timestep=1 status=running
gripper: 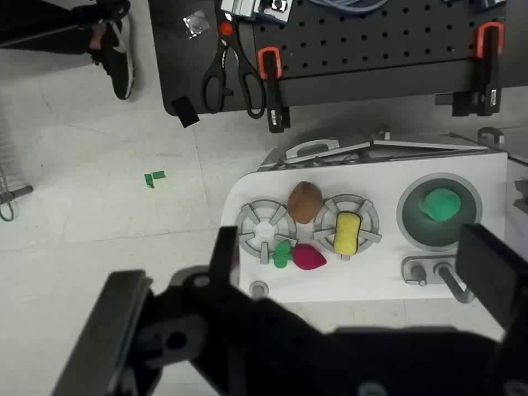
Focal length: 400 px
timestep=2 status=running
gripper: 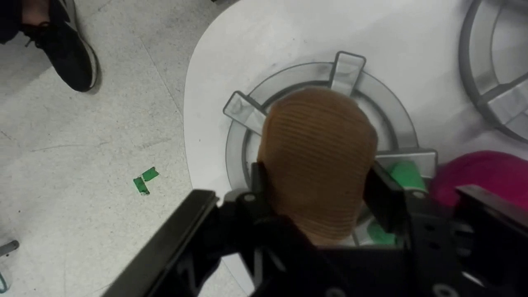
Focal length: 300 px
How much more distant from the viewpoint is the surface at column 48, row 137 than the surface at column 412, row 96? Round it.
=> 60 cm.
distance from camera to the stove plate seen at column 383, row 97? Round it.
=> 19 cm from the camera.
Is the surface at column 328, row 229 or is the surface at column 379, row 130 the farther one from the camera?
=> That would be the surface at column 379, row 130.
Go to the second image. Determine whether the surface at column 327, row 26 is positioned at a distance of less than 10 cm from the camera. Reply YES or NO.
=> NO
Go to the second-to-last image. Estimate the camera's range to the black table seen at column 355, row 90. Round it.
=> Somewhere near 67 cm.
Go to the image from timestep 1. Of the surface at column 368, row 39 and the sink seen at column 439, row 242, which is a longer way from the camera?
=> The more distant is the sink seen at column 439, row 242.
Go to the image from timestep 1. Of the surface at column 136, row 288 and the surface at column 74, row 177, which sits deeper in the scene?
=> The surface at column 74, row 177, by depth.
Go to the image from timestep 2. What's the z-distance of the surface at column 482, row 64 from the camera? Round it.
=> Roughly 19 cm.
